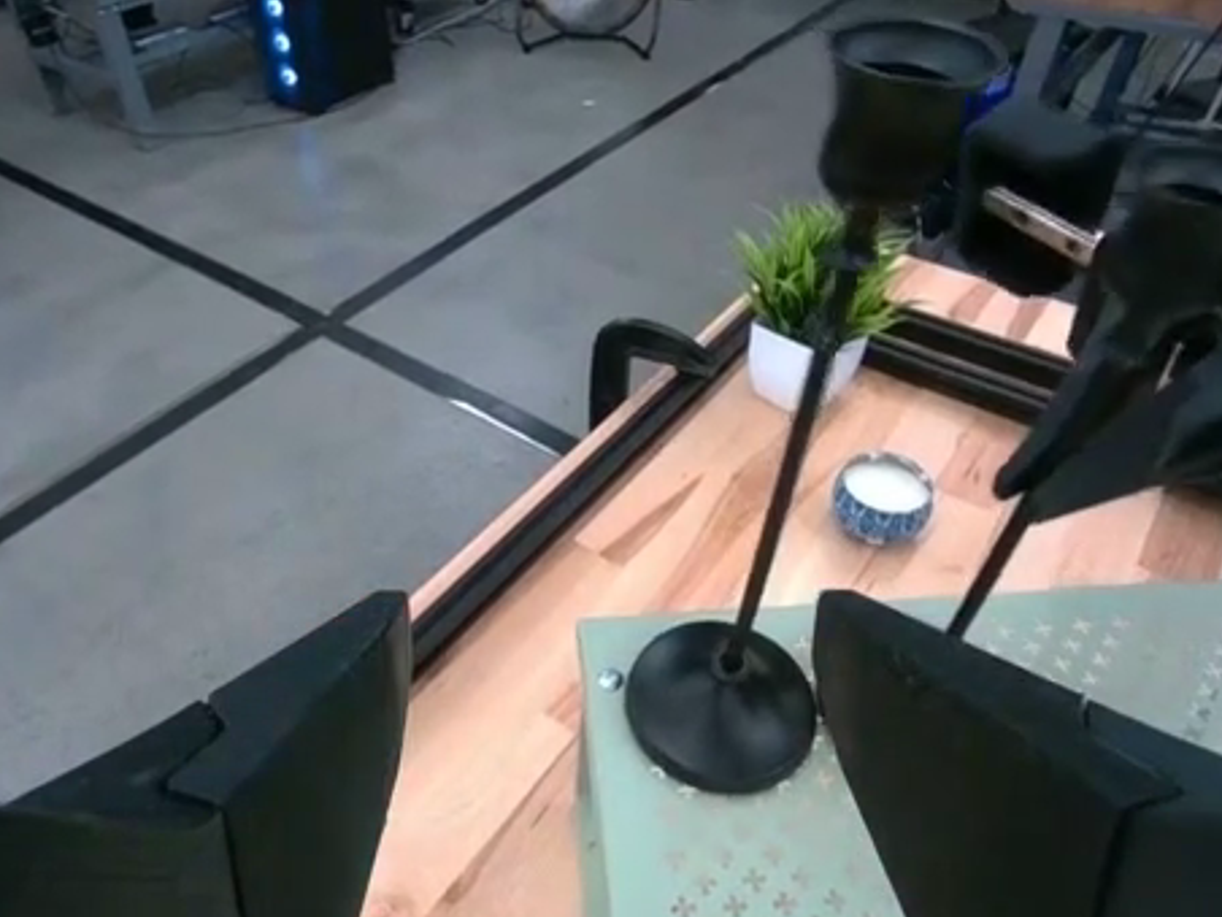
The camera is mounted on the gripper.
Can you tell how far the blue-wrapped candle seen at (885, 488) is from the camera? 58.8 cm or so.
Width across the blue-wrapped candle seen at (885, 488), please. Just about 6.5 cm.
